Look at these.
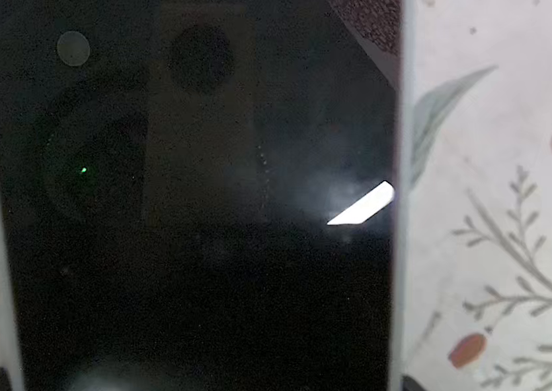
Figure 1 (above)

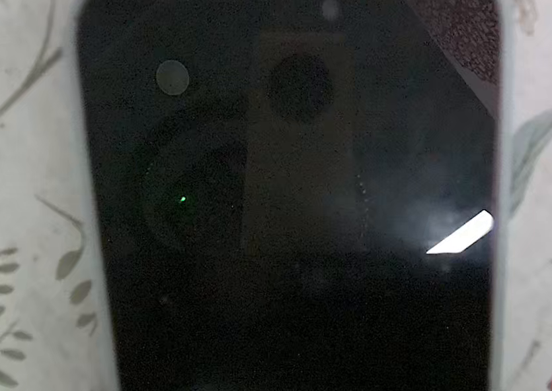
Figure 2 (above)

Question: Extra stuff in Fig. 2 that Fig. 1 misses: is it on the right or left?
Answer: Left.

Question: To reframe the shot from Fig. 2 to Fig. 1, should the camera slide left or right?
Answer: Right.

